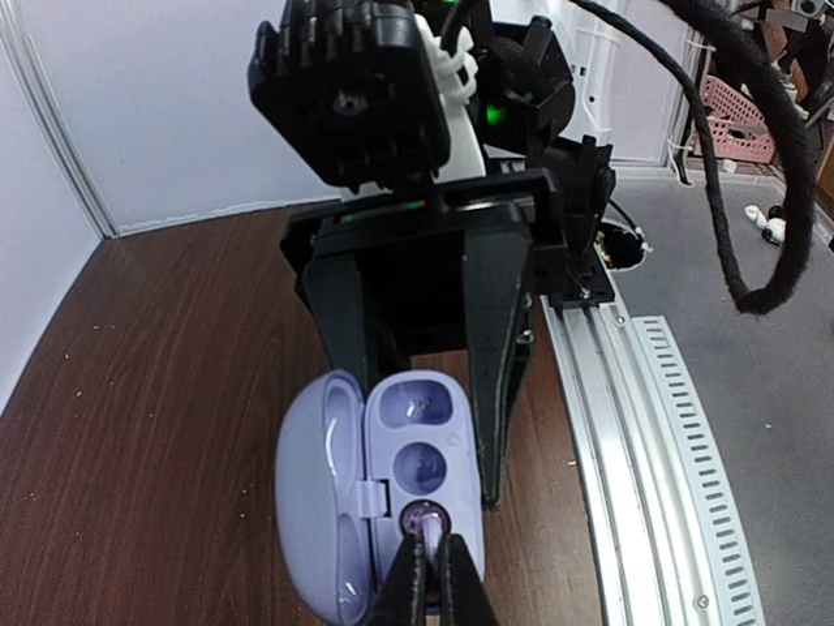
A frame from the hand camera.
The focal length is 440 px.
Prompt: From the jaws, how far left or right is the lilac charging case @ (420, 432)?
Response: 3 millimetres left

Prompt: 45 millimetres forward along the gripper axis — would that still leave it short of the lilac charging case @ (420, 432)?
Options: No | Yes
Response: No

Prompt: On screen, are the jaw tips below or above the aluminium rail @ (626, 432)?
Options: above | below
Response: below

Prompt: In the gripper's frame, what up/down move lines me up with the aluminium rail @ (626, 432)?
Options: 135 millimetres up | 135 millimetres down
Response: 135 millimetres down

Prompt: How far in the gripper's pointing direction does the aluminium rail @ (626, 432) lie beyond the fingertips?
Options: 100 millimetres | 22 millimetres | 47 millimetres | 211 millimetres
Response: 211 millimetres

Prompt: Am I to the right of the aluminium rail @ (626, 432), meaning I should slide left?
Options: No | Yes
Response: No

